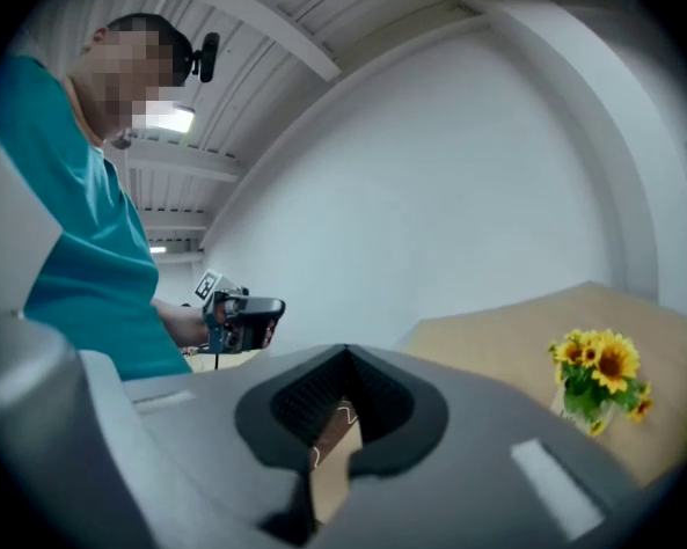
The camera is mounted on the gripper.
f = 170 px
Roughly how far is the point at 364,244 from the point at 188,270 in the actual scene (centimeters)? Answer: ~513.7 centimeters
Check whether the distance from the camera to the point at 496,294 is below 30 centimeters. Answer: no
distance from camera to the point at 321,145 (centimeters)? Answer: ~122.3 centimeters
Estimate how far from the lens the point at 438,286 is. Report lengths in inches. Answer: ~35.6 inches
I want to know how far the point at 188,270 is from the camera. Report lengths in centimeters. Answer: ~385.3 centimeters
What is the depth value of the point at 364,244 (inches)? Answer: ~44.8 inches
